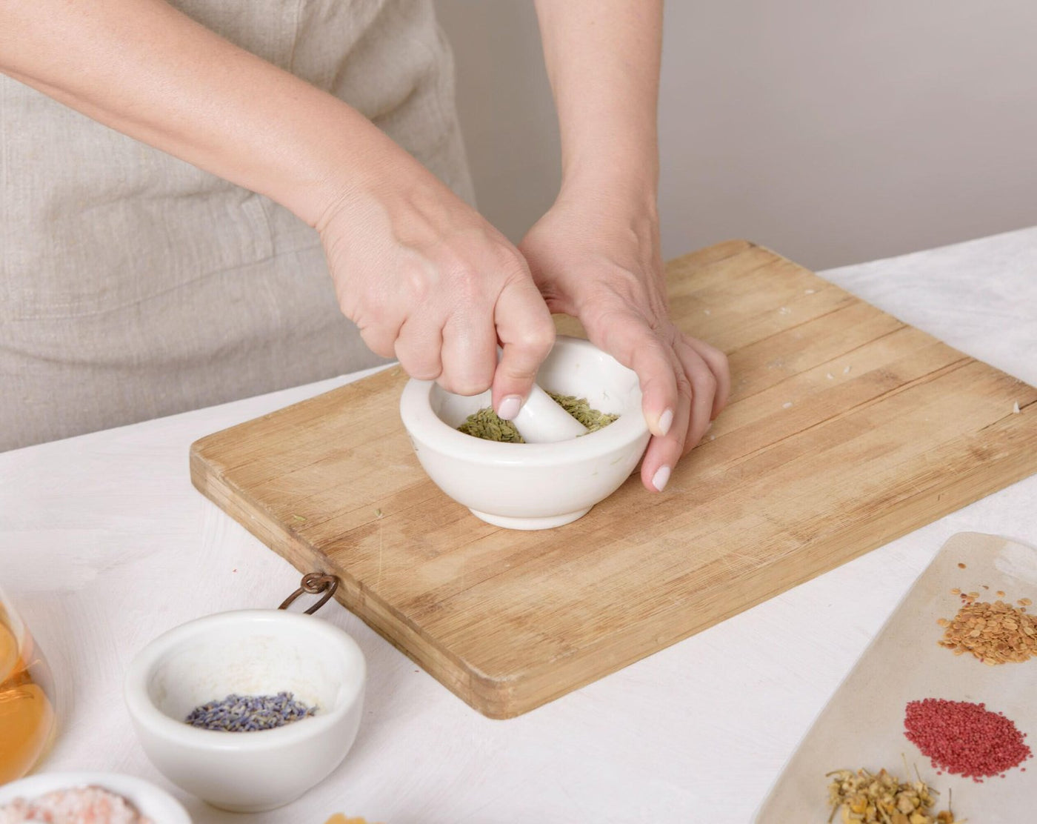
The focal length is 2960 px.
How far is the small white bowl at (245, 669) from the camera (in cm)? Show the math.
Opposite edges: (125, 698), (365, 698)
Actual span ≈ 9.3 cm
Span in the image = 365 - 125 = 240 px
Distance = focal length · actual span / span in the image = 2960 · 9.3 / 240 = 114.7 cm
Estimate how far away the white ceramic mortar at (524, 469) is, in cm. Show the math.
Opposite edges: (416, 455), (640, 391)
Actual span ≈ 9.9 cm
Span in the image = √((640 - 416)² + (455 - 391)²) = 233 px
Distance = focal length · actual span / span in the image = 2960 · 9.9 / 233 = 125.8 cm
